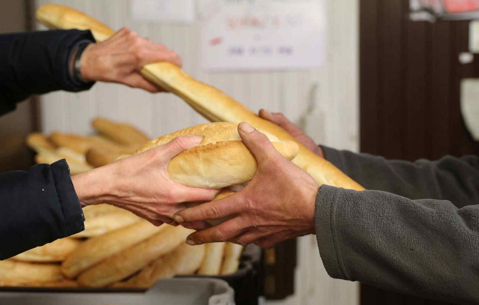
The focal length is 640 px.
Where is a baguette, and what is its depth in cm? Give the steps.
Pixel: (214, 102)
Endpoints: (44, 9), (363, 188)
Size in the image = √((363 − 44)² + (188 − 9)²) = 366 px
Physical size ≈ 50.8 cm
Depth = focal length × physical size ÷ size in the image = 640 × 50.8 ÷ 366 = 88.8 cm
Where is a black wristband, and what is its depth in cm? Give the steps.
Pixel: (79, 62)
Endpoints: (76, 81), (81, 43)
Size in the image = √((81 − 76)² + (81 − 43)²) = 38 px
Physical size ≈ 5.8 cm
Depth = focal length × physical size ÷ size in the image = 640 × 5.8 ÷ 38 = 97.7 cm
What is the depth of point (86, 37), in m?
0.973
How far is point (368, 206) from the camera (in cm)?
71.5
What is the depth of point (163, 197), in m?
0.778
